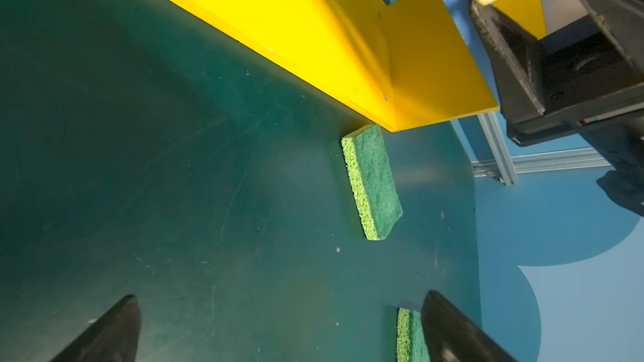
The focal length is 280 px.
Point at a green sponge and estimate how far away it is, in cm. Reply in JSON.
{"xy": [379, 207], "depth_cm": 31.5}
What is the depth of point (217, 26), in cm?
20.9
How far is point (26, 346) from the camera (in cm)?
11.5
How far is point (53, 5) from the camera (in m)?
0.139
